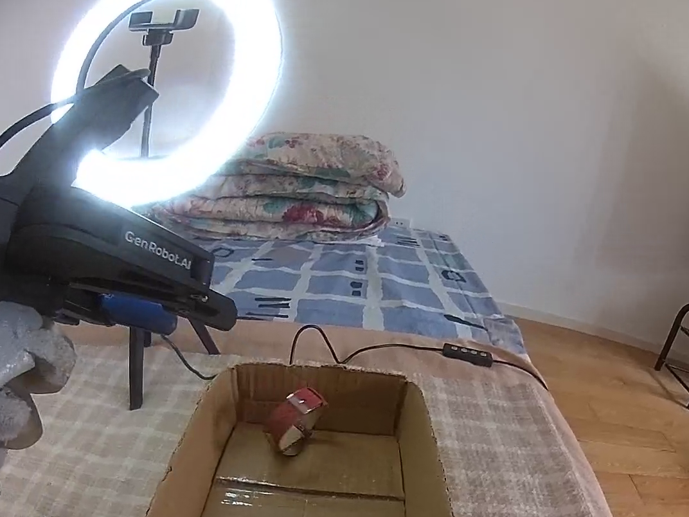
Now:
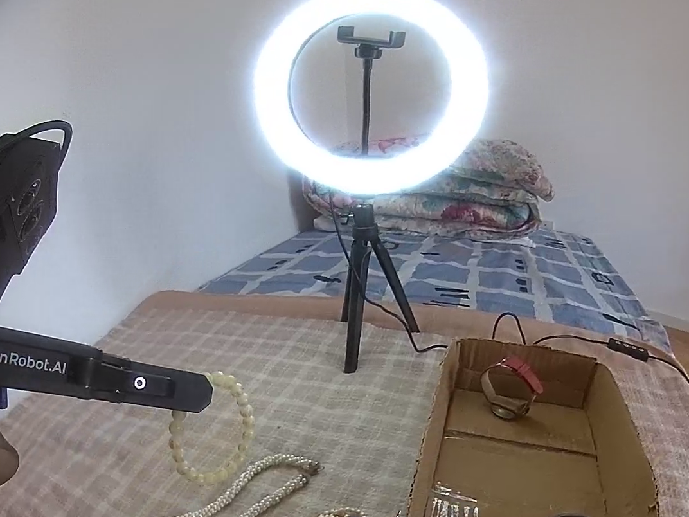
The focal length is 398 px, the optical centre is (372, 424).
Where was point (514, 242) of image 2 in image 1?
[360, 242]
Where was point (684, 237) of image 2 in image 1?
[553, 231]
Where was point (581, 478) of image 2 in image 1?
out of view
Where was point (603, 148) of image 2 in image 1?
[469, 144]
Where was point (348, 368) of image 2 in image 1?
[133, 404]
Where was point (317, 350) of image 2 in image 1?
[105, 385]
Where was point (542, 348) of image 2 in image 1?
[337, 369]
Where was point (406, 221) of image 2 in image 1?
[246, 225]
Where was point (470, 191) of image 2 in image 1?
[314, 190]
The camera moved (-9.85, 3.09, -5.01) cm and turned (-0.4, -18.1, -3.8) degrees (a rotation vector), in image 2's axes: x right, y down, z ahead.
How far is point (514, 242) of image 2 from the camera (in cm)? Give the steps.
In image 1: (360, 242)
Lens distortion: too large to triangulate
Depth: about 104.1 cm
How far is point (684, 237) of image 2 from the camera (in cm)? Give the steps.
In image 1: (553, 231)
Lens distortion: too large to triangulate
Depth: about 111.2 cm
